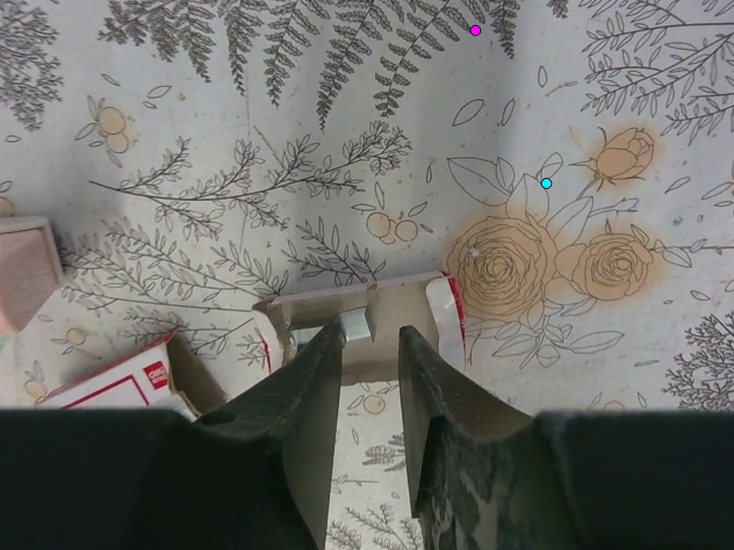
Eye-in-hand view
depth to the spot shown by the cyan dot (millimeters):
160
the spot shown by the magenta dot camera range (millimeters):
147
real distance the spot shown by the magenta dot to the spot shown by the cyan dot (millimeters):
56
